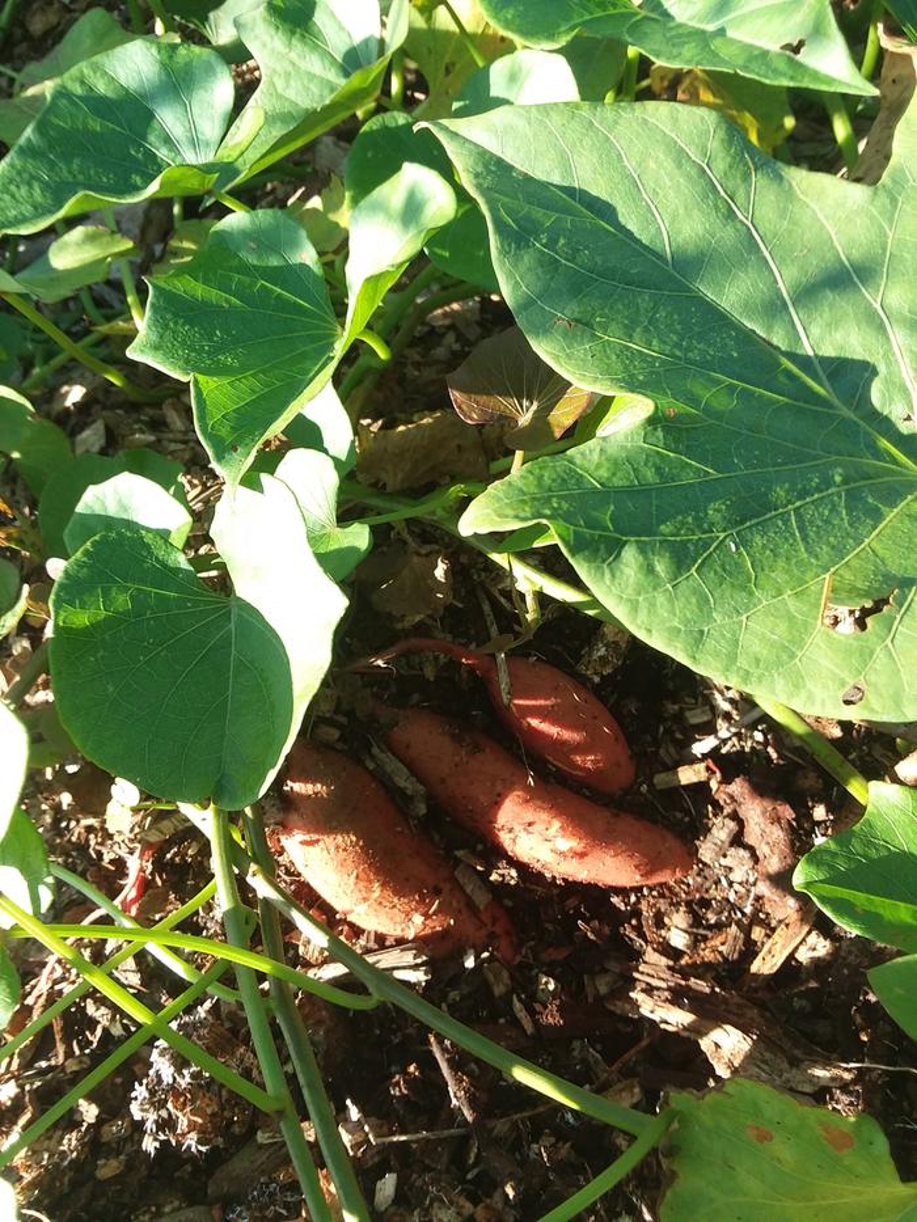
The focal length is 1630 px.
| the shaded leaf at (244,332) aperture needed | 0.09 m |
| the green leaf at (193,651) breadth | 0.10 m |
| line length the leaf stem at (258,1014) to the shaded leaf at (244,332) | 0.24 m |
